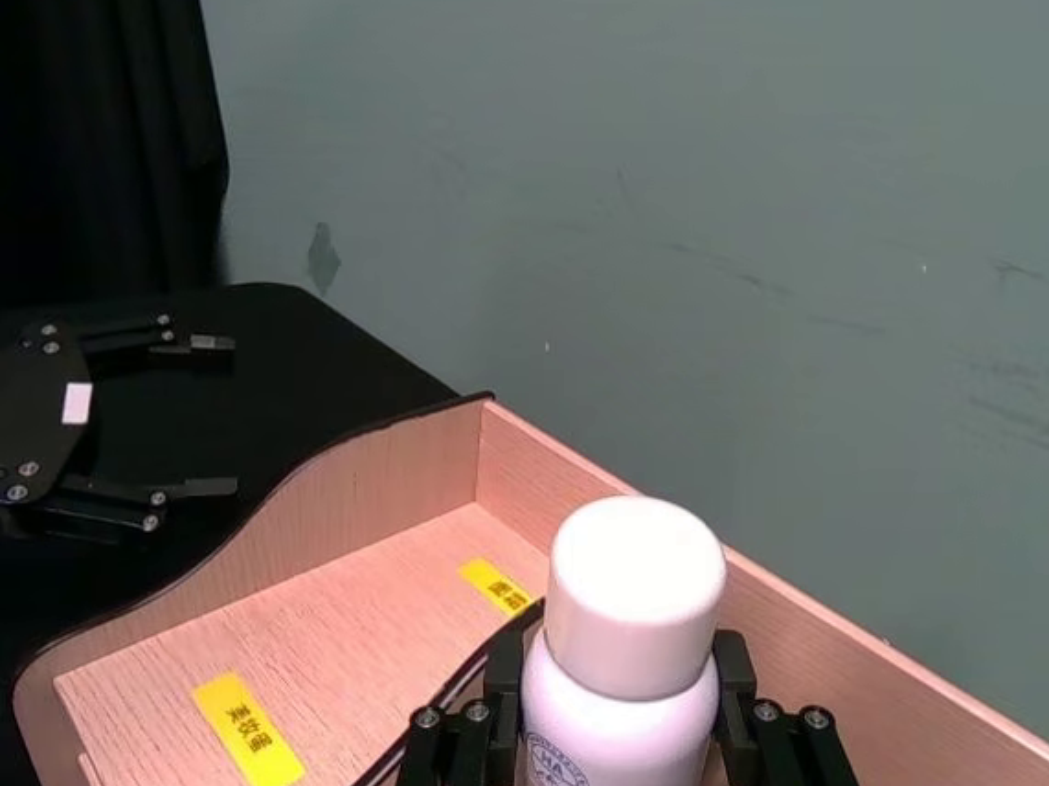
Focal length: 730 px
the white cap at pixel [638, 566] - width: 3.1 centimetres
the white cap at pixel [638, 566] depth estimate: 13.3 centimetres
